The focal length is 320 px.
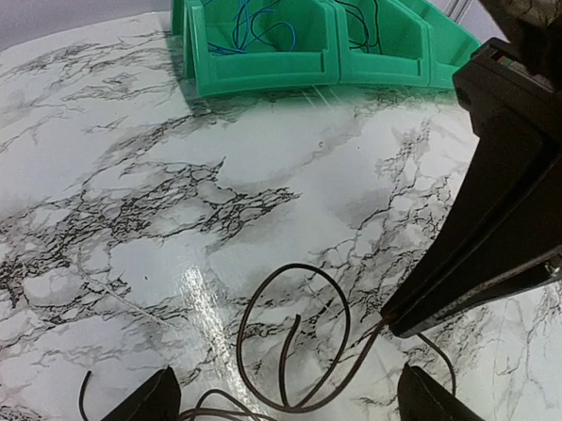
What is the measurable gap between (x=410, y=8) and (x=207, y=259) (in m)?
0.467

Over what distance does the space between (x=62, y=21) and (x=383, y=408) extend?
51.7 centimetres

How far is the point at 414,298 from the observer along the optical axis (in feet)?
0.303

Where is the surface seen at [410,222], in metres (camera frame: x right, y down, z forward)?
(0.096, 0.009, 0.222)

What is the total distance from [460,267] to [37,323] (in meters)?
0.197

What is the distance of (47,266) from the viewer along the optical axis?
14.9 cm

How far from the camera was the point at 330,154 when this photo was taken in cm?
24.2

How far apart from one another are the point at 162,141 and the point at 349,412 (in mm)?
211

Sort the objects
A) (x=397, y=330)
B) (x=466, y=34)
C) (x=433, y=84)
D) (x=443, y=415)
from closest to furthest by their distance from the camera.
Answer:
(x=443, y=415) → (x=397, y=330) → (x=433, y=84) → (x=466, y=34)

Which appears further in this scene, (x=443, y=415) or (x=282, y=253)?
(x=282, y=253)

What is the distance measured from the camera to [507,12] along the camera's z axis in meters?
0.042

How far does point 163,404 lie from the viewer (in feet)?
0.258

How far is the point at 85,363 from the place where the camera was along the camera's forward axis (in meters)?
0.128

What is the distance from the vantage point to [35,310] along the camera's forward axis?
5.28 inches

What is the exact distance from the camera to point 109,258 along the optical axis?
16.2cm

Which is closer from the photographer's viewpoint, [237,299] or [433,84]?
[237,299]

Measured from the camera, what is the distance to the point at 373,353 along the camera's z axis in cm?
16.3

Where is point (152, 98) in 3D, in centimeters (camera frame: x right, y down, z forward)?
(-10.7, -9.4, 24.0)

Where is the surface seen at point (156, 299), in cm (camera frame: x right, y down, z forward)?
(-6.7, 4.7, 15.6)

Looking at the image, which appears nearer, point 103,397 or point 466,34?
point 103,397

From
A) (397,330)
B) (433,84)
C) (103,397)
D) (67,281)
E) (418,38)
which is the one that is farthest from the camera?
(433,84)

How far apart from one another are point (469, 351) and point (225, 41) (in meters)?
0.356

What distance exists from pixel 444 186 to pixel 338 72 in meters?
0.135
